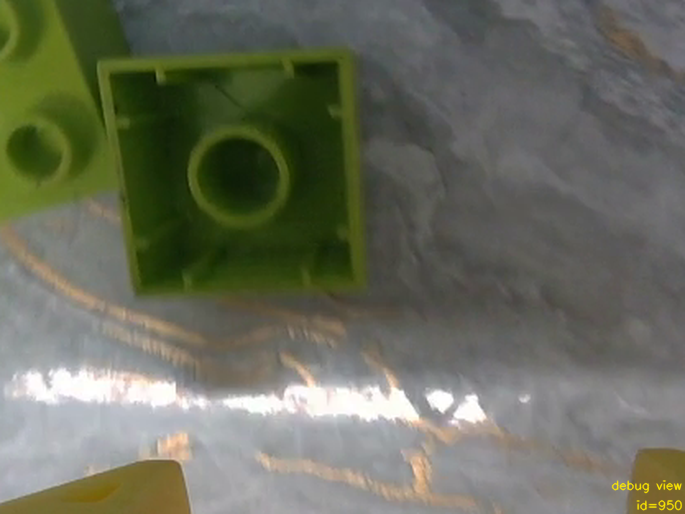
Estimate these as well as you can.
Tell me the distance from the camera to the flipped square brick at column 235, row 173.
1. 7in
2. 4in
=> 2
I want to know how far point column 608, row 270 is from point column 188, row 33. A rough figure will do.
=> 3in.
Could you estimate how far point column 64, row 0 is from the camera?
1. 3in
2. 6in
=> 1
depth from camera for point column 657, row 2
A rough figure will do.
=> 4in.
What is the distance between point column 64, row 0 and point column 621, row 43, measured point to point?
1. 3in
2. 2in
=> 1
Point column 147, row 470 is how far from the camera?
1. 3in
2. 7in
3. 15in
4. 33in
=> 1
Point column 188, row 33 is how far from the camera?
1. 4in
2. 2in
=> 1
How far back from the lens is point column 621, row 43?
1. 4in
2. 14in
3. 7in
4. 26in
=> 1
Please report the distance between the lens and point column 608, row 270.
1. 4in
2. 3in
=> 1
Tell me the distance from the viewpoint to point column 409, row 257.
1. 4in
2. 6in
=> 1
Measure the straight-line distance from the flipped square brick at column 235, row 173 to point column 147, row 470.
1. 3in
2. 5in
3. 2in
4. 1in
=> 3
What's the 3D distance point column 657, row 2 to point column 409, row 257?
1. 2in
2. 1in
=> 1
